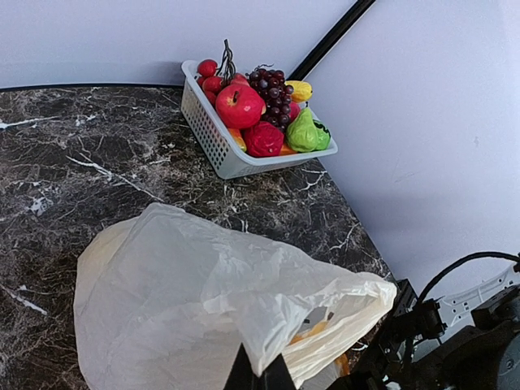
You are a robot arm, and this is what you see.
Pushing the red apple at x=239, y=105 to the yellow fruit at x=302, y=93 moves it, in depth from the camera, farther
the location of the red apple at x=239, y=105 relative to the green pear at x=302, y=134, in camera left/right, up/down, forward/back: 4.5in left, 0.9in up and 4.1in back
